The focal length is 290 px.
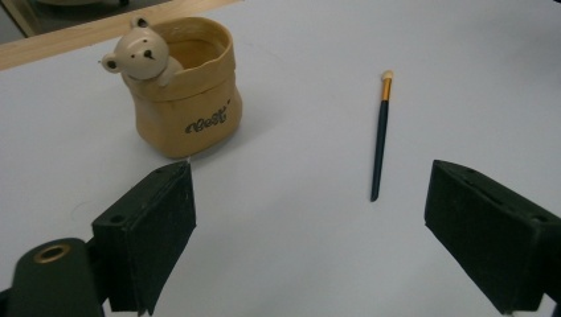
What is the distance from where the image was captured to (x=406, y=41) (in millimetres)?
348

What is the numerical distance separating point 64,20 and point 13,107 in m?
1.631

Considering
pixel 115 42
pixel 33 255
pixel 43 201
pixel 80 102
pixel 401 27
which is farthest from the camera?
pixel 401 27

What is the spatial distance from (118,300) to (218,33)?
19.2 cm

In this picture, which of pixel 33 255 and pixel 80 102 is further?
pixel 80 102

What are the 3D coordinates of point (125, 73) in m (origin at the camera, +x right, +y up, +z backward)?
(-0.088, 0.048, -0.162)

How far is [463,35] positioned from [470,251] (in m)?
0.382

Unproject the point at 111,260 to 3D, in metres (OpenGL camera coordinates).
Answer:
(-0.038, -0.023, -0.063)

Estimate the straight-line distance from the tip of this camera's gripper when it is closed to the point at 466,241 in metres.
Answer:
0.056

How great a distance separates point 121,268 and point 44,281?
1.4 centimetres

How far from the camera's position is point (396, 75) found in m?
0.306

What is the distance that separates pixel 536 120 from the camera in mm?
271

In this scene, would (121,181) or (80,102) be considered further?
(80,102)

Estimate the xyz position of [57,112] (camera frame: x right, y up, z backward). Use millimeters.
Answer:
(-204, 42, -260)

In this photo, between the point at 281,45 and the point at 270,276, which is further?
the point at 281,45

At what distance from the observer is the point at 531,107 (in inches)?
11.11

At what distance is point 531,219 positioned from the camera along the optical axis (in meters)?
0.062

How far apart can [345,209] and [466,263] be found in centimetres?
13.0

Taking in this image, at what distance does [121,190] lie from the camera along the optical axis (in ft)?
0.701

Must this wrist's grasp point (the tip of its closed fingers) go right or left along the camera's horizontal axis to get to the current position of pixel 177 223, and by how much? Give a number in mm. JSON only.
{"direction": "left", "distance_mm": 40}

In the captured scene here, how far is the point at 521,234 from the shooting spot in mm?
63

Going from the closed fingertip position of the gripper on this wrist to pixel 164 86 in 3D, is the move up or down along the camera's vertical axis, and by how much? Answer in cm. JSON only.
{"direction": "up", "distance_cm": 5.2}

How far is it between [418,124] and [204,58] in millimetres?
199

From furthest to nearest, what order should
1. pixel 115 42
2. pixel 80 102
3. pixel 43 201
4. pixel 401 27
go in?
pixel 401 27 > pixel 115 42 > pixel 80 102 > pixel 43 201

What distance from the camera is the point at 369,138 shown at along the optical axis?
25.2 centimetres

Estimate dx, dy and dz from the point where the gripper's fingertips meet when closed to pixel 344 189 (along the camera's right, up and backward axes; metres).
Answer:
(0.039, -0.016, -0.106)

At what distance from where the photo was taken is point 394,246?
7.63 inches
